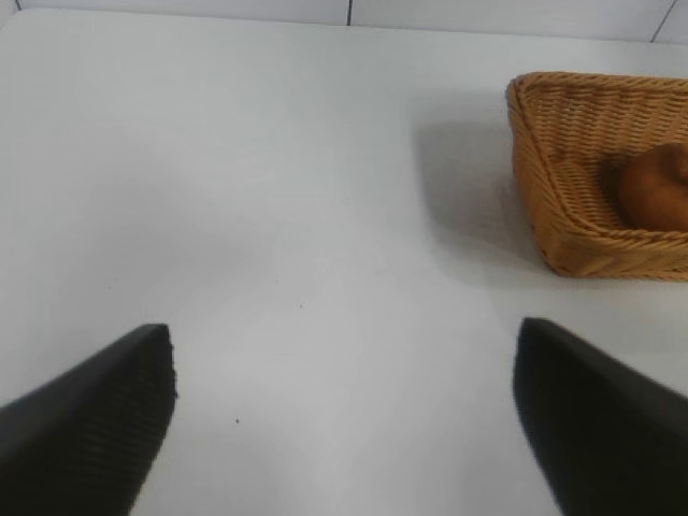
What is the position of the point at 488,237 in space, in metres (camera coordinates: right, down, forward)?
(0.121, -0.006, 0.489)

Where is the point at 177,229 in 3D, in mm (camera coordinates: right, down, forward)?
(-144, -12, 465)

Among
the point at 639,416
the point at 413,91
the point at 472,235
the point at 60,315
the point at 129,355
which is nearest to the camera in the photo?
the point at 639,416

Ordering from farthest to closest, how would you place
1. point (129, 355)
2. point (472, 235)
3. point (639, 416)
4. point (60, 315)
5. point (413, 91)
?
point (413, 91)
point (472, 235)
point (60, 315)
point (129, 355)
point (639, 416)

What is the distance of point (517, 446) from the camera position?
376mm

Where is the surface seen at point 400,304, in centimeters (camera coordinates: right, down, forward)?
(3.9, 4.8, 43.8)

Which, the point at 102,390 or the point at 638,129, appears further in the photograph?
the point at 638,129

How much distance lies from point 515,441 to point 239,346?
20.3 cm

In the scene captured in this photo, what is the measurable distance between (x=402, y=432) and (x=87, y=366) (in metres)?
0.308

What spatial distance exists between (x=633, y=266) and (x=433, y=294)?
15.2 cm

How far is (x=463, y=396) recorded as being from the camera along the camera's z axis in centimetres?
39.5

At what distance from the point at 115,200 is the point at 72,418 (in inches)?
17.05

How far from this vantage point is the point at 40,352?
39.0cm

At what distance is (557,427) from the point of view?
0.105 metres

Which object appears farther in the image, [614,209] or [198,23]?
[198,23]

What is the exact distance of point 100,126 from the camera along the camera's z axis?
53.4cm

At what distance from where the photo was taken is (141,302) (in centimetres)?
42.0

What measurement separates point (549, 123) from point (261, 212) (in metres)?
0.277

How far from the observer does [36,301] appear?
414mm

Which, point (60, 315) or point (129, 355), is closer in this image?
point (129, 355)

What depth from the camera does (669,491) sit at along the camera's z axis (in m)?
0.071

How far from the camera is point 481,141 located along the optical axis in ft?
1.863

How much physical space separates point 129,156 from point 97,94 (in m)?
0.099
